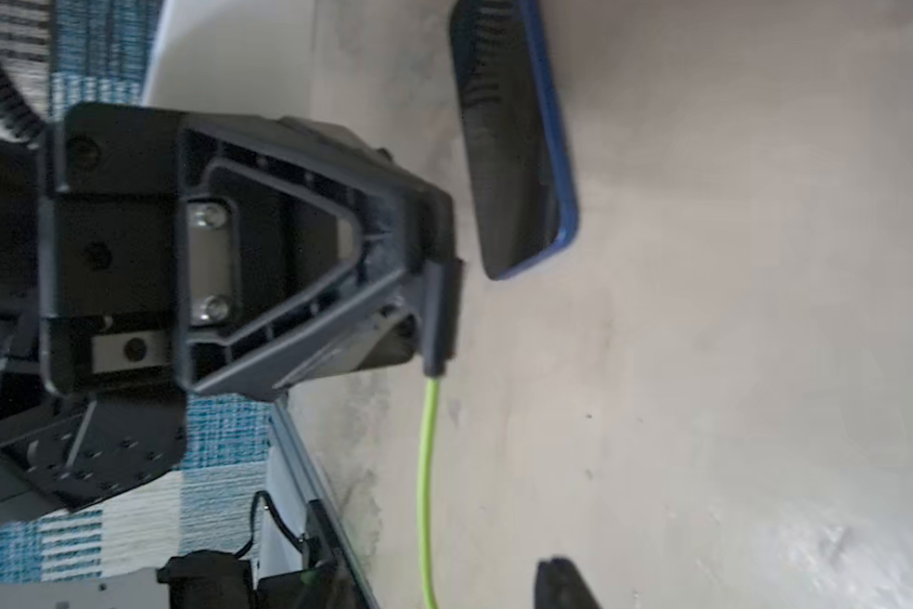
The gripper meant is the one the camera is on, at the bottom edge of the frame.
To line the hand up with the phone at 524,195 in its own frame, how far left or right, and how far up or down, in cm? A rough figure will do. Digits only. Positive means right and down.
4, 2

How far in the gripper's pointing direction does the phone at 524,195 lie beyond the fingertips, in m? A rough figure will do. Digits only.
0.21

